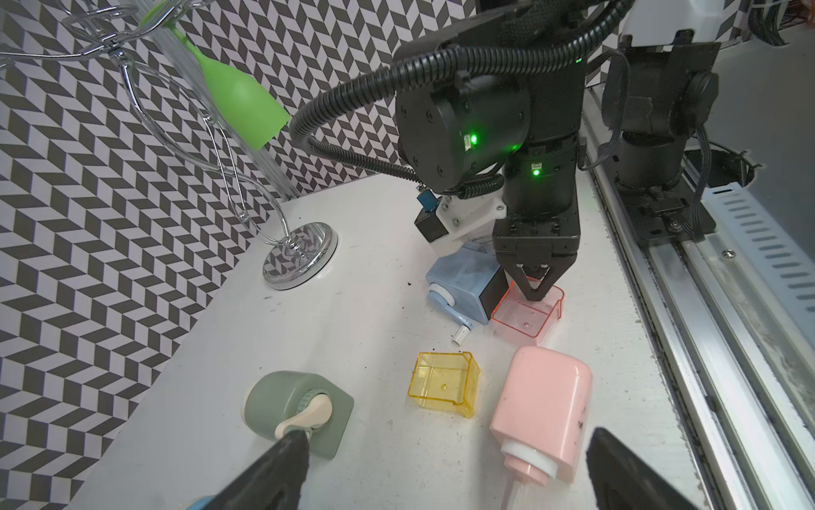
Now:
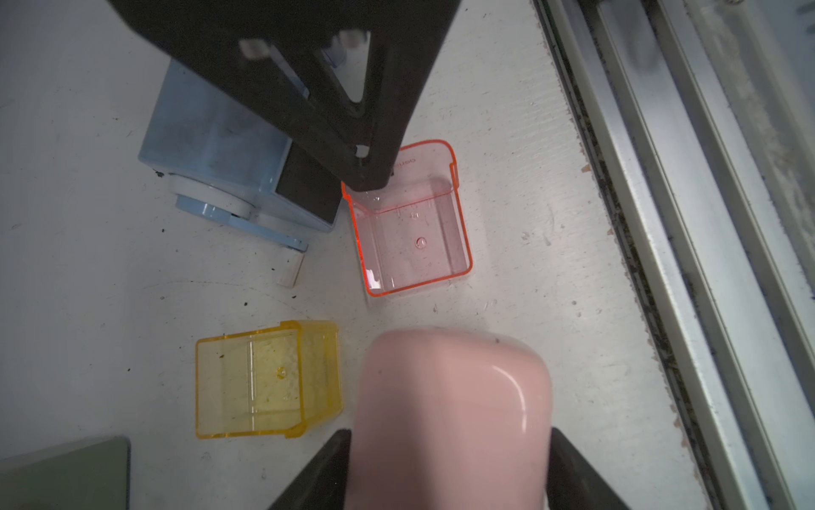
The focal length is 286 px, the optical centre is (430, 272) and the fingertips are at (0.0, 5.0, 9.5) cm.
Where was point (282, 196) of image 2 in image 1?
[479, 299]
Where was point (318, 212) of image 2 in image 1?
[487, 312]
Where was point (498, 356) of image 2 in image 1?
[567, 358]
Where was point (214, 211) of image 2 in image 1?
[442, 300]
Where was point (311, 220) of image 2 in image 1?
[482, 315]
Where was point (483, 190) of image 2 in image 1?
[574, 320]
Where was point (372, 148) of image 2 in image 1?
[540, 286]
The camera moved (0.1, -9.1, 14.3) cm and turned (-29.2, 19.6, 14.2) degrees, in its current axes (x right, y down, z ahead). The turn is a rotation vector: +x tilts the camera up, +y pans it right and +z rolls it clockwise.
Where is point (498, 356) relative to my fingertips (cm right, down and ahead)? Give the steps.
Same point in image 1: (567, 358)
Lens distortion: small
Without the rotation = (567, 358) rotated by (29.2, -19.6, -14.2) degrees = (457, 186)
Shift in y = 186 - 356 = -170 px
Pixels from centre = 186 - 272 = -86 px
Depth = (focal length · move down - pixels from centre · move ahead) / shift = (286 · (-9.1) - (-86) · 14.3) / (-170) = (-2602.6 - (-1229.8)) / (-170) = -1372.8 / (-170) = 8.1 cm
Right of the camera ≈ 1.9 cm
Down from the camera ≈ 2.2 cm
Offset = (right, down, depth) - fingertips = (1.9, 2.2, 8.1) - (0.0, 5.0, 9.5) = (1.9, -2.8, -1.4) cm
Between the fingers? no
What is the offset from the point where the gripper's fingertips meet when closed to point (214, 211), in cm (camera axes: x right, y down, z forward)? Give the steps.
Same point in image 1: (442, 300)
Lens distortion: small
Without the rotation = (442, 300) rotated by (29.2, -19.6, -14.2) degrees = (324, 154)
Shift in x = 324 - 214 = 110 px
Pixels from centre = 324 - 430 = -106 px
Depth = (focal length · move right - pixels from centre · move ahead) / shift = (286 · 0.1 - (-106) · 14.3) / 110 = (28.6 - (-1515.8)) / 110 = 1544.4 / 110 = 14.0 cm
Right of the camera ≈ -10.6 cm
Down from the camera ≈ -2.8 cm
Offset = (right, down, depth) - fingertips = (-10.6, -2.8, 14.0) - (0.0, 5.0, 9.5) = (-10.6, -7.8, 4.5) cm
Between the fingers? no
